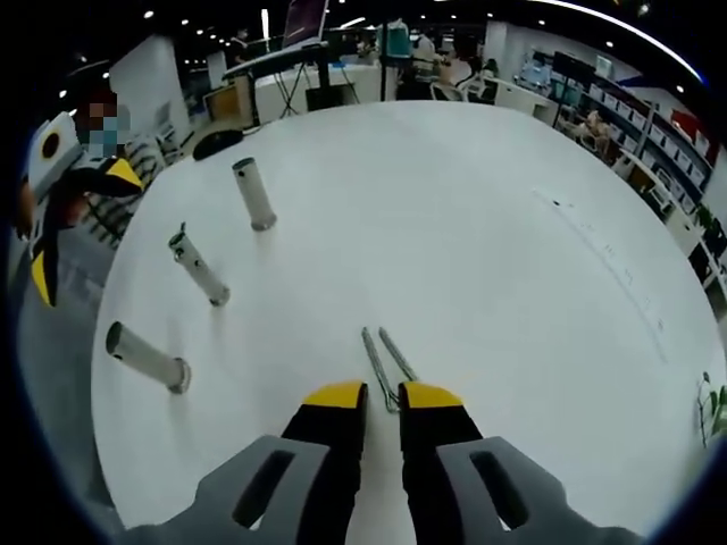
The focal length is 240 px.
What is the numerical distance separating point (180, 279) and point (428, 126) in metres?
0.44

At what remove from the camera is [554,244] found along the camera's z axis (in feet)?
0.62

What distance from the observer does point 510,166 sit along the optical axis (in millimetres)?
286

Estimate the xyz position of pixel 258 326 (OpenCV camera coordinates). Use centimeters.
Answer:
(-7.6, 3.2, 14.1)

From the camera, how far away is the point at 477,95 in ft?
7.82

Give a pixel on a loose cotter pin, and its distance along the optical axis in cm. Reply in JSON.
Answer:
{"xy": [377, 361], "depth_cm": 12.9}

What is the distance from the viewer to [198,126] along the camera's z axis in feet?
9.77

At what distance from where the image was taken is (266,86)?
1.28 meters

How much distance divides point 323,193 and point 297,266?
0.310ft

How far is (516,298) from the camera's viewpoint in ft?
0.51

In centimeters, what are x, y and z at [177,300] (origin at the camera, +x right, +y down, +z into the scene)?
(-16.4, 1.9, 15.0)

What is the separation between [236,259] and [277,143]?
0.836ft

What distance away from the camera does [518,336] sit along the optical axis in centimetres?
13.6

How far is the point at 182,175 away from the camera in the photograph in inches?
11.74

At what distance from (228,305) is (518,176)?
36.2 cm

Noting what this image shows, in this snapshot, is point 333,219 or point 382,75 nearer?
point 333,219

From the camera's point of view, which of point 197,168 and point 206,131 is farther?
point 206,131

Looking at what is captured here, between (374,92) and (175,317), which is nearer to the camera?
(175,317)
